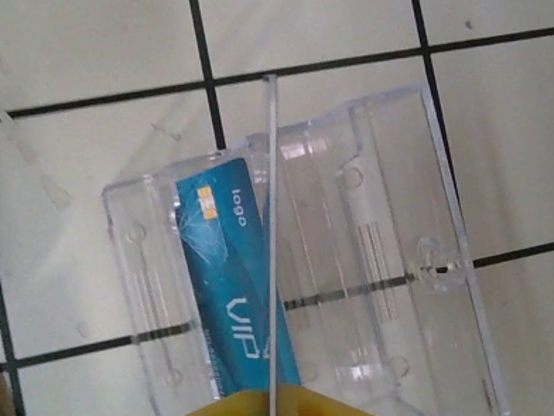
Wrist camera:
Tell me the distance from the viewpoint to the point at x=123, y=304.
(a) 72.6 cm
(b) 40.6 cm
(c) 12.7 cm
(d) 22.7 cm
(d) 22.7 cm
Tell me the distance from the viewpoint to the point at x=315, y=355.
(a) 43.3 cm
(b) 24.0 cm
(b) 24.0 cm
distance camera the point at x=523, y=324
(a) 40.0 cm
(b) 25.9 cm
(b) 25.9 cm
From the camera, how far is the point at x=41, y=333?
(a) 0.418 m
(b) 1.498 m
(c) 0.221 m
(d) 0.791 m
(c) 0.221 m
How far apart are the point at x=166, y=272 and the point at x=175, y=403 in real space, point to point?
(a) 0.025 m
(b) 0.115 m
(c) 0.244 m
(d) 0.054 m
(d) 0.054 m
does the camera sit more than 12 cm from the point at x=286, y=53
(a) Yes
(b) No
(a) Yes
